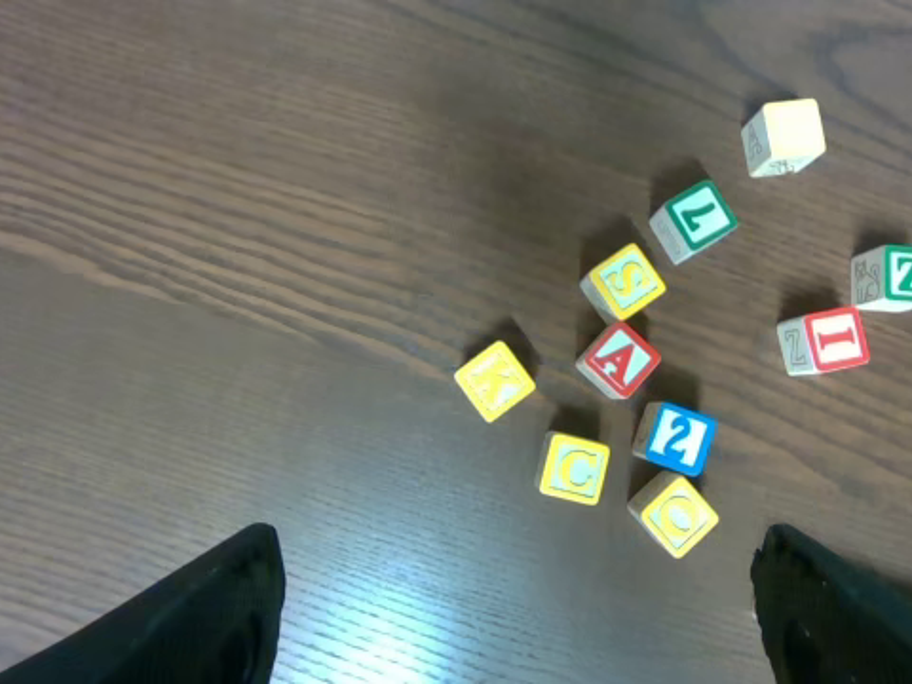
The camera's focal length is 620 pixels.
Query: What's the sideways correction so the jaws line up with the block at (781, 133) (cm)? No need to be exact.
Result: right by 14 centimeters
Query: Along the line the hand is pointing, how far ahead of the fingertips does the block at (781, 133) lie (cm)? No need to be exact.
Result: 27 centimeters
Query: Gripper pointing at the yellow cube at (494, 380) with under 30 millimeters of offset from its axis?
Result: no
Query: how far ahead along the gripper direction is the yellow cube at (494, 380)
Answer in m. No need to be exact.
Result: 0.19 meters
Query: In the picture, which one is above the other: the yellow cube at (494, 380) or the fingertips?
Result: the yellow cube at (494, 380)
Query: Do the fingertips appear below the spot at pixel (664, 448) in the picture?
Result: yes
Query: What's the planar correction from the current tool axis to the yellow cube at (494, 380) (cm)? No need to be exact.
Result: left by 1 centimeter and down by 8 centimeters
